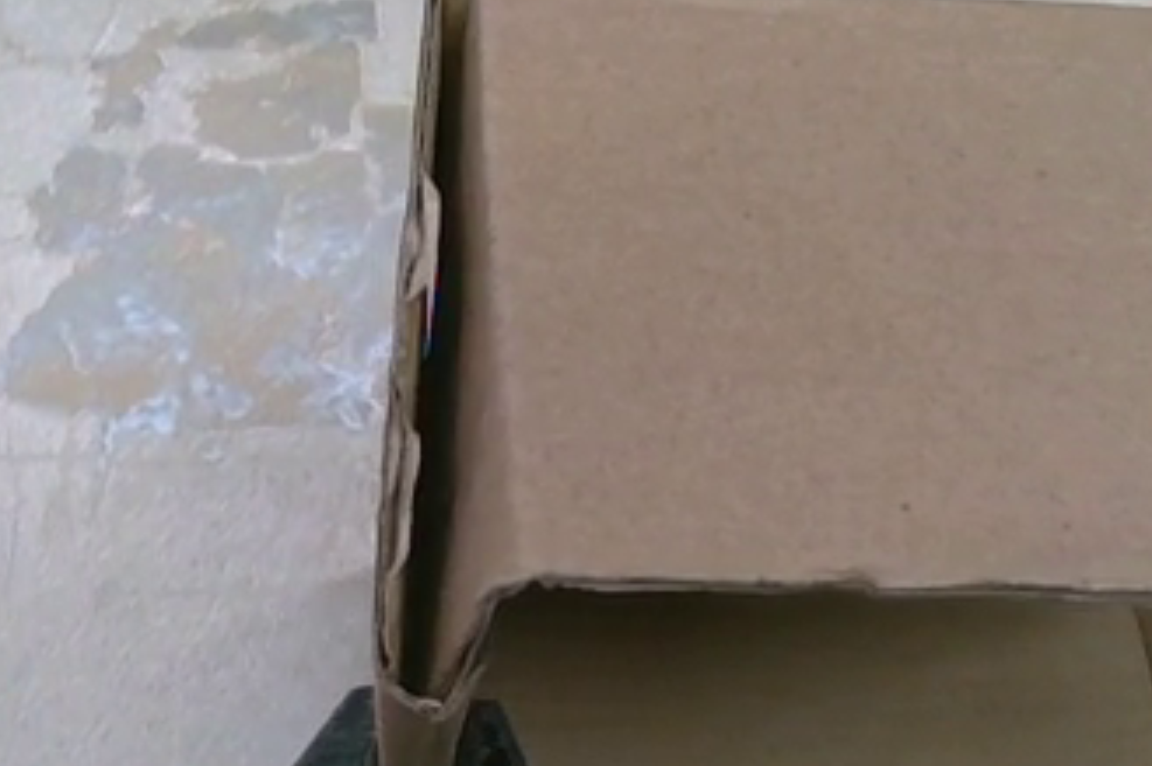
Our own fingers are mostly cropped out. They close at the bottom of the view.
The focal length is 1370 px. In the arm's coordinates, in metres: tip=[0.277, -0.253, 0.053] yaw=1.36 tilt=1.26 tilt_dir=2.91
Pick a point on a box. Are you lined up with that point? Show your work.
Box: pixel (978, 442)
Spot straight below the gripper: (430, 733)
Gap right in the image ≈ 0.034 m
Gap up in the image ≈ 0.002 m
Image right, in the arm's axes = (cos(yaw), sin(yaw)) = (cos(1.36), sin(1.36)) = (0.209, 0.978)
Image up, in the arm's axes = (-sin(yaw), cos(yaw)) = (-0.978, 0.209)
Move = gap right × image right + gap up × image up = 0.034 × (0.209, 0.978) + 0.002 × (-0.978, 0.209) = (0.005, 0.034) m
Goal = tip + move = (0.277, -0.253) + (0.005, 0.034) = (0.282, -0.219) m
Distance to move = √(0.005² + 0.034²) = 0.034 m
Lined up (within 0.02 m)? 0.034 ≥ 0.02, so no
